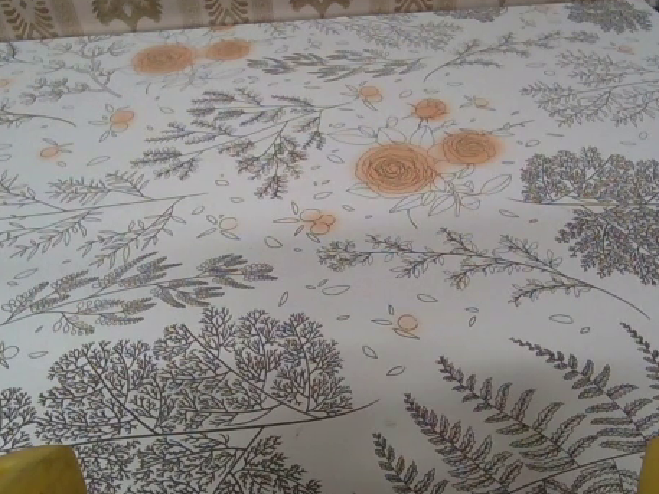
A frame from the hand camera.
Depth comparison of the surface at column 221, row 126 and the surface at column 149, row 9: the farther is the surface at column 149, row 9.
From the camera's viewpoint, the farther of the surface at column 658, row 101 and the surface at column 551, row 208 is the surface at column 658, row 101.
Out of the surface at column 491, row 406 and the surface at column 413, row 45, closest to the camera is the surface at column 491, row 406.
The camera sees the surface at column 364, row 42 at a depth of 14.5 in.
The distance of the surface at column 551, row 208 from the surface at column 364, row 42 is about 7.2 in.
From the surface at column 221, row 126 to the surface at column 413, row 45 it is 5.5 in.
Going straight from the surface at column 149, row 9 to the surface at column 491, row 406 covers 14.7 in.
